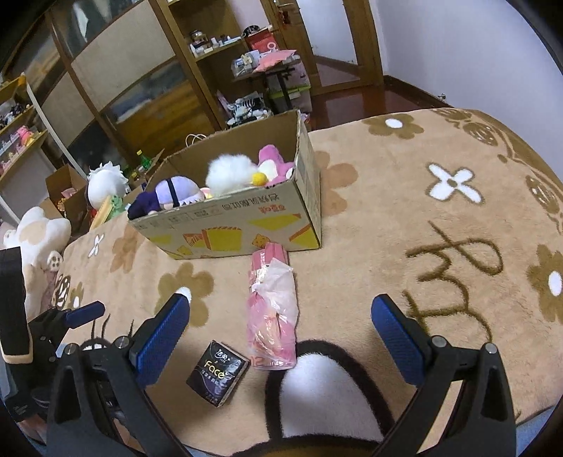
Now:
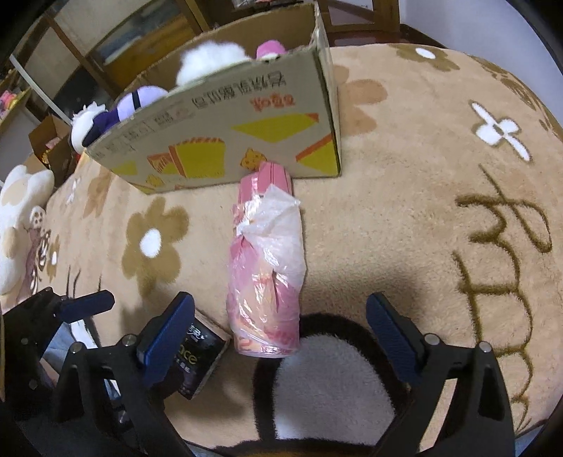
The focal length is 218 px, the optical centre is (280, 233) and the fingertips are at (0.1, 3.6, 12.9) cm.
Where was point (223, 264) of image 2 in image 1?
[243, 311]
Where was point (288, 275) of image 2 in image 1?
[286, 315]
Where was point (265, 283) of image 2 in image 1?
[272, 320]
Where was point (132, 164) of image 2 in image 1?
[168, 237]
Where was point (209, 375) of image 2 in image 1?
[232, 388]
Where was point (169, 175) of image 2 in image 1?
[198, 248]
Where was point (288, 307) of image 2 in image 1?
[287, 335]
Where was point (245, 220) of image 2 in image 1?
[257, 281]
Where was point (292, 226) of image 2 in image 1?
[288, 284]
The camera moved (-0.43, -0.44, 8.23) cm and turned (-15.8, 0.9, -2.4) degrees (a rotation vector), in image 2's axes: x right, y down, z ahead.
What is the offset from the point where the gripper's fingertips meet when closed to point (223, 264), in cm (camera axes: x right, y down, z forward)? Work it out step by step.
Same point in image 1: (243, 311)
Lens distortion: too large to triangulate
Estimated depth ≈ 17.3 cm
Right of the camera ≈ -4.7 cm
Down from the camera ≈ 2.5 cm
From the fingertips = (right, down, depth) - fingertips = (-4.7, 2.5, 17.3) - (0.1, 3.6, 12.9) = (-4.8, -1.1, 4.4) cm
Would closing now pinch that exact spot? no
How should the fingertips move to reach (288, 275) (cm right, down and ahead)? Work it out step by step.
Same point in image 1: (286, 315)
Lens distortion: too large to triangulate
Estimated depth ≈ 13.5 cm
Right of the camera = (x - centre x) * depth / focal length = (288 - 280) * 13.5 / 218 = 0.5 cm
Down from the camera = (y - centre y) * depth / focal length = (275 - 233) * 13.5 / 218 = 2.6 cm
From the fingertips = (right, down, depth) - fingertips = (0.5, 2.6, 13.5) - (0.1, 3.6, 12.9) = (0.4, -1.0, 0.6) cm
Would closing now pinch that exact spot? maybe
